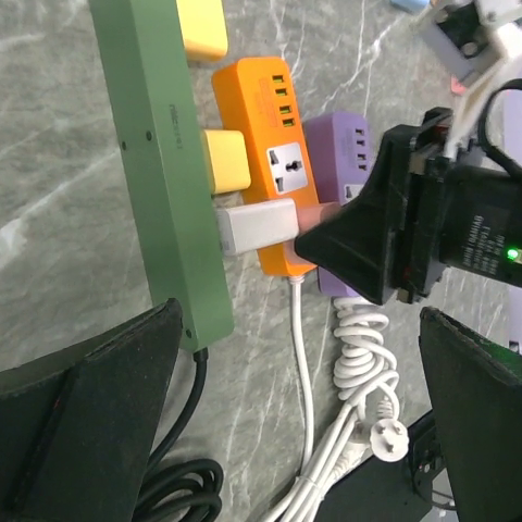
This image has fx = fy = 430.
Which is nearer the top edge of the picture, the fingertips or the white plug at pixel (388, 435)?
The fingertips are nearer the top of the picture than the white plug at pixel (388, 435).
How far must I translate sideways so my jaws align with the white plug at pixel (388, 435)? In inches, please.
About 2.7 in to the right.
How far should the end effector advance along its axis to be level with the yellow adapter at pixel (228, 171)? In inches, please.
The yellow adapter at pixel (228, 171) is 5.7 in ahead.
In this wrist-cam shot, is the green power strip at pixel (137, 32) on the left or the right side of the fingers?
For the green power strip at pixel (137, 32), it's left.
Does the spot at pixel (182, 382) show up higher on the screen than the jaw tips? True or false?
False.
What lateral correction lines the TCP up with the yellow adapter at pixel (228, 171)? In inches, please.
That's 2.1 in to the left.
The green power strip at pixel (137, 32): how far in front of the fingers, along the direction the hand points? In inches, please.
Looks like 5.9 in.
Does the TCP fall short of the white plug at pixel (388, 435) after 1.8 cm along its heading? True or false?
true
